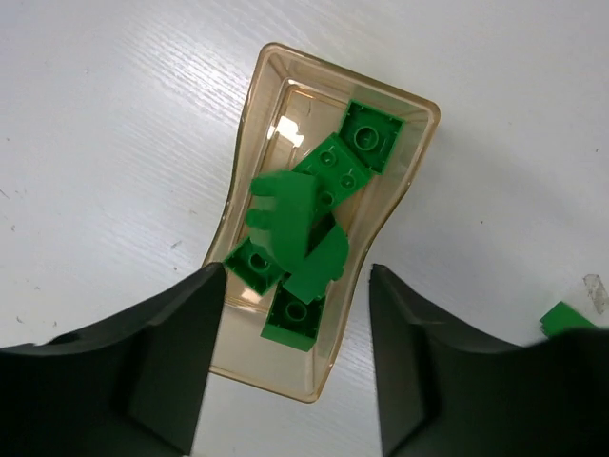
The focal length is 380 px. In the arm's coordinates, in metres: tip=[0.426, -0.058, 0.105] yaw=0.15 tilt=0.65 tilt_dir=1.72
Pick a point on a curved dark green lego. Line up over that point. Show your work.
Curved dark green lego: at (280, 218)
Going straight down, the gripper lands at: (292, 248)
Gap right in the picture ≈ -0.007 m
Gap up in the picture ≈ 0.015 m
Picture right, in the arm's axes = (cos(yaw), sin(yaw)) = (cos(0.15), sin(0.15)) = (0.989, 0.149)
Picture up, in the arm's axes = (-sin(yaw), cos(yaw)) = (-0.149, 0.989)
Move = gap right × picture right + gap up × picture up = -0.007 × (0.989, 0.149) + 0.015 × (-0.149, 0.989) = (-0.009, 0.014) m
Goal = tip + move = (0.426, -0.058) + (-0.009, 0.014) = (0.417, -0.044) m
Distance to move = √((-0.009)² + 0.014²) = 0.017 m
Lined up to begin with (within 0.02 m)? 0.017 < 0.02, so yes
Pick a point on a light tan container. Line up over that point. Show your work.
Light tan container: at (299, 94)
Going straight down, the gripper lands at: (292, 248)
Gap right in the picture ≈ 0.002 m
Gap up in the picture ≈ 0.079 m
Picture right, in the arm's axes = (cos(yaw), sin(yaw)) = (cos(0.15), sin(0.15)) = (0.989, 0.149)
Picture up, in the arm's axes = (-sin(yaw), cos(yaw)) = (-0.149, 0.989)
Move = gap right × picture right + gap up × picture up = 0.002 × (0.989, 0.149) + 0.079 × (-0.149, 0.989) = (-0.010, 0.078) m
Goal = tip + move = (0.426, -0.058) + (-0.010, 0.078) = (0.416, 0.020) m
Distance to move = √((-0.010)² + 0.078²) = 0.079 m
Lined up to begin with (within 0.02 m)? 0.079 ≥ 0.02, so no
